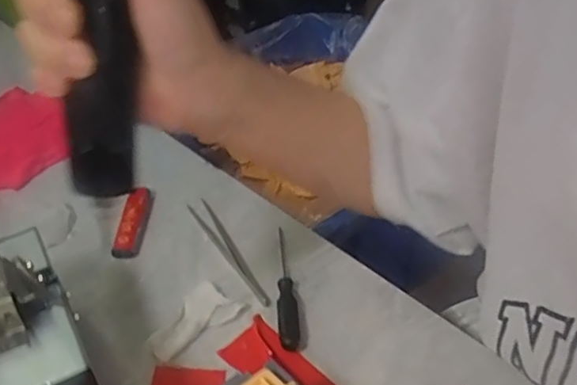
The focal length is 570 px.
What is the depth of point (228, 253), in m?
0.44
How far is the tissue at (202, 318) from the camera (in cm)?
39.5
